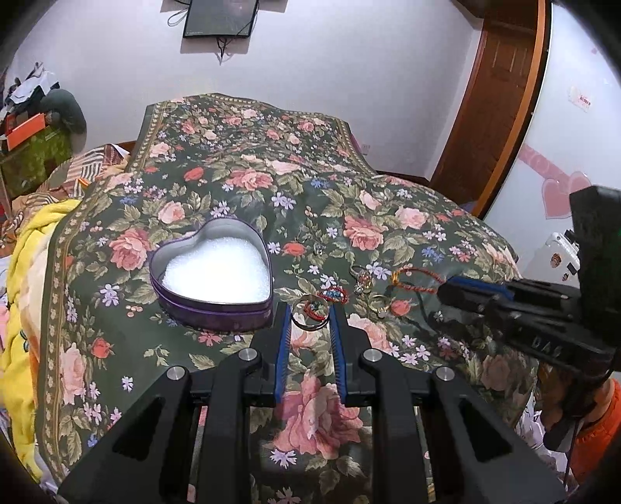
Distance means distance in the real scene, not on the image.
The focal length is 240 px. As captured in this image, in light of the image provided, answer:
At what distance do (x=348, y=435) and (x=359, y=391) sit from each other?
8.8cm

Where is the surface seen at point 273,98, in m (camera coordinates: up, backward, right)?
(0.979, -1.303, -0.246)

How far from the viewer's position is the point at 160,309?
15.7 centimetres

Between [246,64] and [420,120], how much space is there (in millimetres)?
1496

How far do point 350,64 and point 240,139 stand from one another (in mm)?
1260

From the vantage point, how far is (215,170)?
0.936ft

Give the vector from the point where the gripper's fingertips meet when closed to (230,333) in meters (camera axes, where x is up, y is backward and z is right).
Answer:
(-0.028, -0.033, -0.061)

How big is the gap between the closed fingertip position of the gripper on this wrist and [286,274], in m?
0.093

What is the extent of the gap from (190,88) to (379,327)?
1573mm

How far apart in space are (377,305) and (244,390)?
6.79 inches

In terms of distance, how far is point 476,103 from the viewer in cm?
140.4

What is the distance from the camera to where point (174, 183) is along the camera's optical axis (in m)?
0.267

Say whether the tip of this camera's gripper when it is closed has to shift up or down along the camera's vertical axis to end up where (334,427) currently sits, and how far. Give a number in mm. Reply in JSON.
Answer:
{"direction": "down", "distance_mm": 76}

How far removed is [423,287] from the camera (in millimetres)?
215

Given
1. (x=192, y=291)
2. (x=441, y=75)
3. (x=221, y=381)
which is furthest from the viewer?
(x=441, y=75)

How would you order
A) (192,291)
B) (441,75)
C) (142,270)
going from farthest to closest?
(441,75) > (142,270) > (192,291)

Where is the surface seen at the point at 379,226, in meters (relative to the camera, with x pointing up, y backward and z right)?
(0.029, -0.290, 0.085)

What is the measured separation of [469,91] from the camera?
56.14 inches

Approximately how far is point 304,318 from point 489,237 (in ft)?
0.899

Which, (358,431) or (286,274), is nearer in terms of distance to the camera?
(358,431)

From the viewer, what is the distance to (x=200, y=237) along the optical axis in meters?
0.197

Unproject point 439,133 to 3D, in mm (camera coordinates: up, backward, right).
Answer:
(1126, -1862, 1234)

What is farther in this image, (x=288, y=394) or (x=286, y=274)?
(x=286, y=274)

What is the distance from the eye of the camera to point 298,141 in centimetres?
68.1

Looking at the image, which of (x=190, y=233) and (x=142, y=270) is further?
(x=190, y=233)

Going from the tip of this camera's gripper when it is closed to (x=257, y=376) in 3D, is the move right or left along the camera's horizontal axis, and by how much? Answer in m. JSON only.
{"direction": "left", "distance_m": 0.018}

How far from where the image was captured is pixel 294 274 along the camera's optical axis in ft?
0.725
